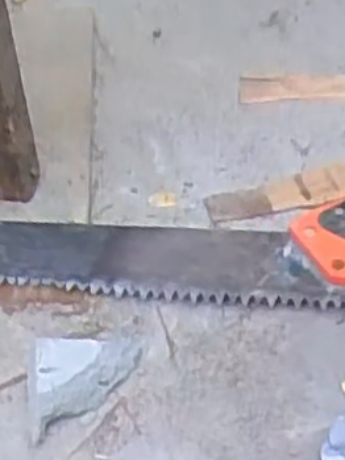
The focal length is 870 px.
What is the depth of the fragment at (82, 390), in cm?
63.9
